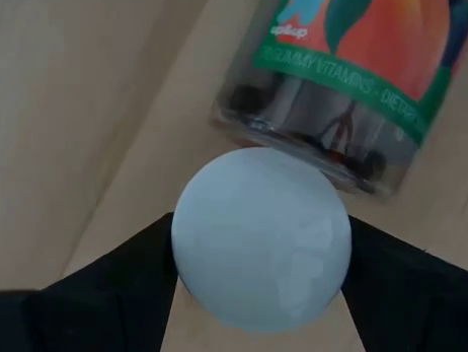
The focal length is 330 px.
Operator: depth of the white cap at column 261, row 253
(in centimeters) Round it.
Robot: 8 cm.
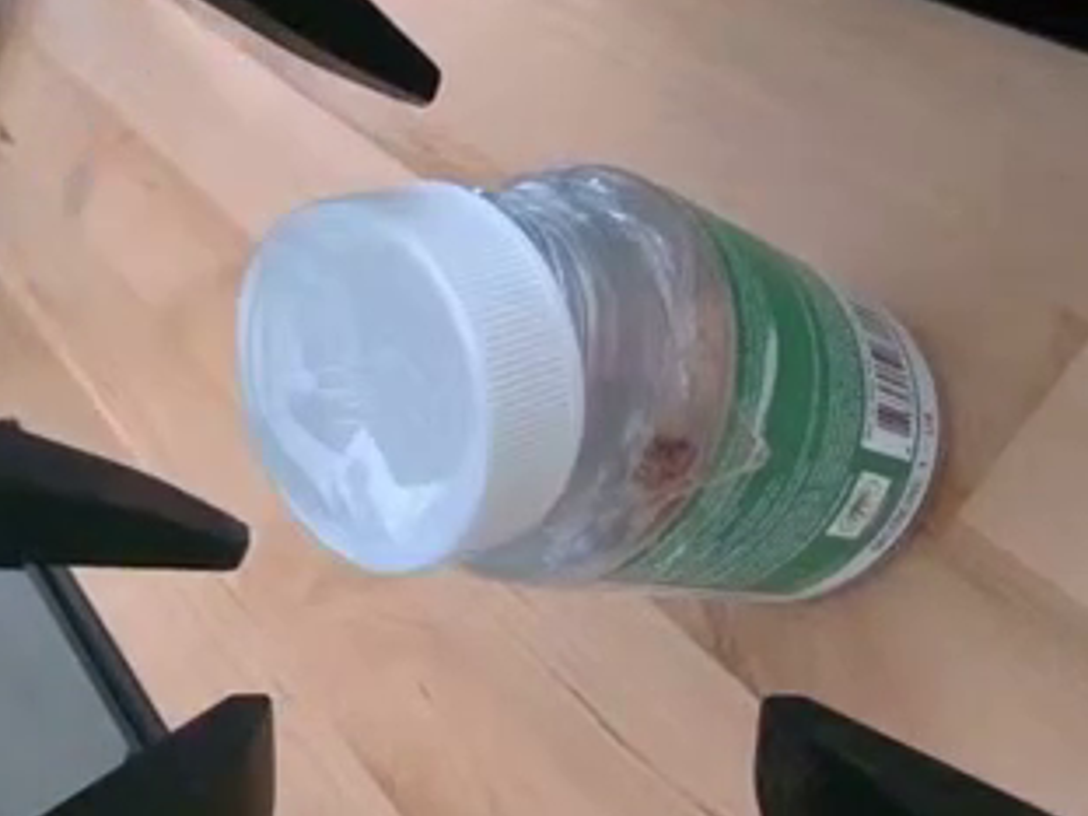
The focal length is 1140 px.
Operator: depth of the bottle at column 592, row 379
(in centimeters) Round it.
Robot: 14 cm.
